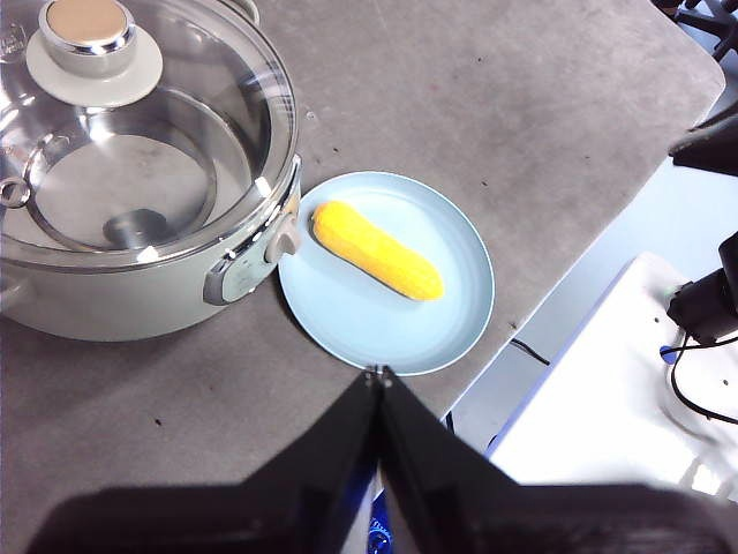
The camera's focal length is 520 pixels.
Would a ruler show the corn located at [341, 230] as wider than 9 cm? No
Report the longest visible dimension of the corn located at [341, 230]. Maybe 13.4 cm.
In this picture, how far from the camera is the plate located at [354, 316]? Approximately 45.1 cm.
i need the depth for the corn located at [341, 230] Roughly 45.6 cm from the viewpoint.
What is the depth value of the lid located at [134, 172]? 41.5 cm from the camera.
